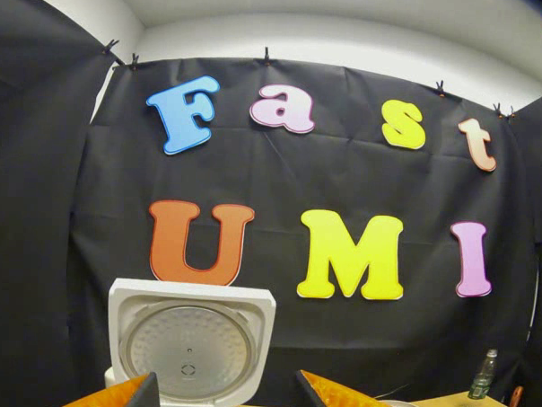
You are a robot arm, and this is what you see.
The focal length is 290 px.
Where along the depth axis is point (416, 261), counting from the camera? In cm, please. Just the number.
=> 82.5
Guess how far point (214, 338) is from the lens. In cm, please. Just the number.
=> 33.8
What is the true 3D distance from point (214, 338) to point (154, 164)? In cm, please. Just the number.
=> 69.5
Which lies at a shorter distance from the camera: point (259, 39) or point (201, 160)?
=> point (201, 160)
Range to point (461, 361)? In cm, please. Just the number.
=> 70.7
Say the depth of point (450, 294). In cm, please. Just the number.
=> 77.6
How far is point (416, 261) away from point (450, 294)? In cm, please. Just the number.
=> 18.1
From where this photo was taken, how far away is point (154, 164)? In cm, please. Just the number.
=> 86.0
